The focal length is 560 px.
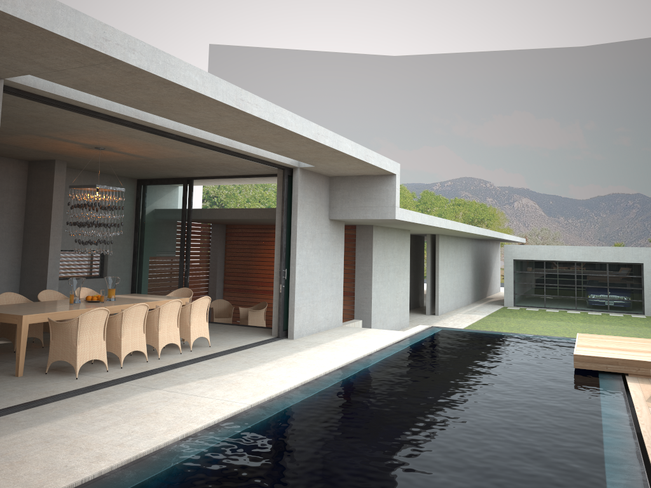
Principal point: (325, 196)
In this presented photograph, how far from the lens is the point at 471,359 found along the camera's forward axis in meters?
9.09

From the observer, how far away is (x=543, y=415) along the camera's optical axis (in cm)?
604

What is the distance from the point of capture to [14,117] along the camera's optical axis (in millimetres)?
7067

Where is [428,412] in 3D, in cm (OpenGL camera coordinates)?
(110, -232, -604)

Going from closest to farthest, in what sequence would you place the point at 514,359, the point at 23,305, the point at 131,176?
1. the point at 23,305
2. the point at 514,359
3. the point at 131,176

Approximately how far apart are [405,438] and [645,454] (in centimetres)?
525

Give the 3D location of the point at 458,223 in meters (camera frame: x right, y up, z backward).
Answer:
(3.96, -0.79, -16.80)

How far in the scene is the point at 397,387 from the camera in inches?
281

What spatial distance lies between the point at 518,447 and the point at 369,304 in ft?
30.7

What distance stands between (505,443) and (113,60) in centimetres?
486

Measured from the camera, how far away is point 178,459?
4.56 m

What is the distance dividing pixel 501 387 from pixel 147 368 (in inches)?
186

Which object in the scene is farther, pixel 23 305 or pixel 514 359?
pixel 514 359

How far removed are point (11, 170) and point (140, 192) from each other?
129 inches

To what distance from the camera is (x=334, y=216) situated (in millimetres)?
11999

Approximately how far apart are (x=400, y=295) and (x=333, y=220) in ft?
17.1

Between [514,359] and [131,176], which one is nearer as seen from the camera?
[514,359]

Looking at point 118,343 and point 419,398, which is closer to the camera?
point 419,398

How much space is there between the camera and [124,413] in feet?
18.8

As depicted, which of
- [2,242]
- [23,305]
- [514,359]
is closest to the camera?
[23,305]

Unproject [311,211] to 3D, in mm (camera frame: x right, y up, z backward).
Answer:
(-288, -303, -11297)

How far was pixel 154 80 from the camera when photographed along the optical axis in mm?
5318

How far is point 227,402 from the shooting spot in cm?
622
